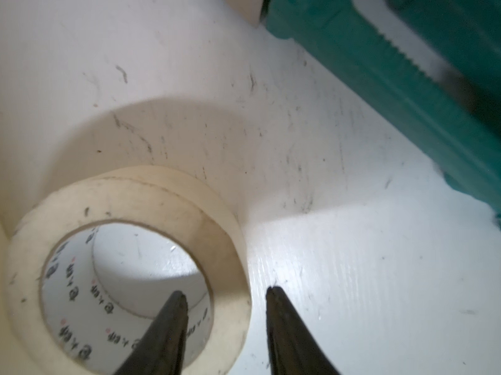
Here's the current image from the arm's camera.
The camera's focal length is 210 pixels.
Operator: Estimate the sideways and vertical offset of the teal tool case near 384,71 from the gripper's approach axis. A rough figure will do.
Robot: Aligning the claw with the teal tool case near 384,71 in the gripper frame takes 0.06m to the right and 0.09m up.
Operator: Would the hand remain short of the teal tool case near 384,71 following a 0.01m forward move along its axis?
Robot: Yes.
